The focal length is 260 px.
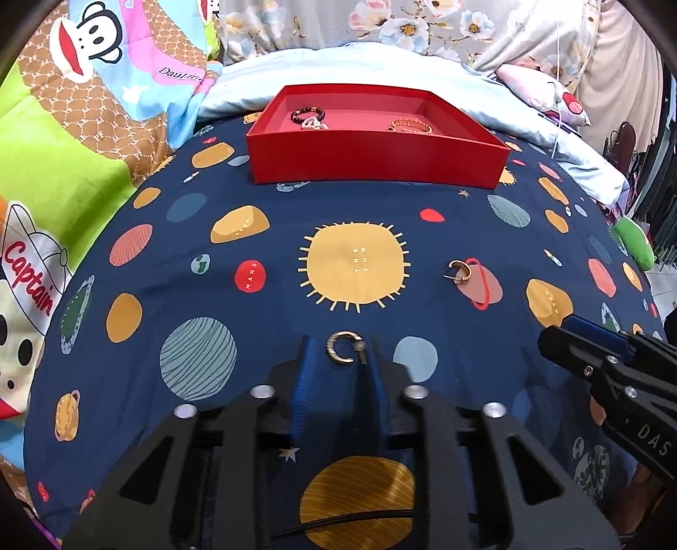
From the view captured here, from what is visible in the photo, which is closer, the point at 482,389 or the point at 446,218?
the point at 482,389

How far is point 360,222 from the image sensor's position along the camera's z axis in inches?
7.18

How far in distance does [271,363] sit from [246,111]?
0.41 m

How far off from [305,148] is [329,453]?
0.669 feet

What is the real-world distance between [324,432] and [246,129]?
372 millimetres

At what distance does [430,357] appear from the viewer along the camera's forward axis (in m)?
0.12

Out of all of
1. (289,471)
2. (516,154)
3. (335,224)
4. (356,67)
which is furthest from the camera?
(356,67)

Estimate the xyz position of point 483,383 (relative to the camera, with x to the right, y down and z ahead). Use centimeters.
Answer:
(7.6, 5.7, 11.3)

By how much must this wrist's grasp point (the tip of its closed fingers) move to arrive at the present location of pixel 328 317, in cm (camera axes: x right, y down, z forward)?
(-0.5, -1.2, 0.7)

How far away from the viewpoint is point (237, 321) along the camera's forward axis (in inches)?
5.24

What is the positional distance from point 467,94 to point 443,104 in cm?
30.8

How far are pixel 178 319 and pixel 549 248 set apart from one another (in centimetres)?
29.2

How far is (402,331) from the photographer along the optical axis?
0.435 feet

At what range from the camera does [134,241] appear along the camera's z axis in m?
0.17

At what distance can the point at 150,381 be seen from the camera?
0.11 m

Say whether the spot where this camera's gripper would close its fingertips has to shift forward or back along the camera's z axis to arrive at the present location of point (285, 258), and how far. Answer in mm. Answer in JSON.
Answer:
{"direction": "forward", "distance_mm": 30}

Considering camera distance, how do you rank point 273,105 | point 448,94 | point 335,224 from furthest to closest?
point 448,94, point 273,105, point 335,224

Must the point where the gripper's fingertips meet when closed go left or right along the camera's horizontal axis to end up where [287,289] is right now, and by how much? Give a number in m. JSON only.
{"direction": "left", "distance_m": 0.029}

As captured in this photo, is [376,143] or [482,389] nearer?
[482,389]

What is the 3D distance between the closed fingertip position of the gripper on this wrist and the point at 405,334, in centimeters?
3.6

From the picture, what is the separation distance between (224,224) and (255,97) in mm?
298

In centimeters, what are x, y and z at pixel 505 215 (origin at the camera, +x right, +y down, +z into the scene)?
(15.2, -5.4, 19.8)

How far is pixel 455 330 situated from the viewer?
0.436ft

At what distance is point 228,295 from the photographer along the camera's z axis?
0.469ft

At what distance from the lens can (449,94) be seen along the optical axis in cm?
40.5

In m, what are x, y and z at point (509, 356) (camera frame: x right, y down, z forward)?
(0.098, 0.047, 0.121)
